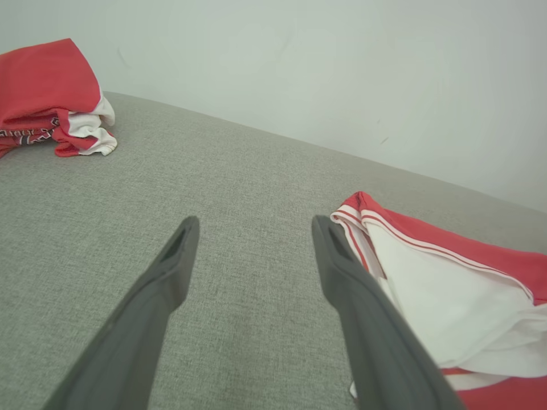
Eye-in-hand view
Operator: Which is further into the scene, the surface at (302, 286) or the surface at (209, 160)?
Robot: The surface at (209, 160), I'd say.
Operator: Is it the case that the surface at (481, 258) is closer to the camera than the surface at (468, 40)?
Robot: yes
Operator: For this image, is the camera closer to the surface at (438, 56) or not, when compared with the surface at (500, 271)?
Robot: no
Operator: How much distance separates the camera from the surface at (68, 214)? (in meters)
Robot: Somewhere near 0.196 metres.
Operator: How far apart, point to point, are the surface at (209, 160) and the surface at (68, 214)? (in meters)
Robot: Roughly 0.150 metres in a straight line.
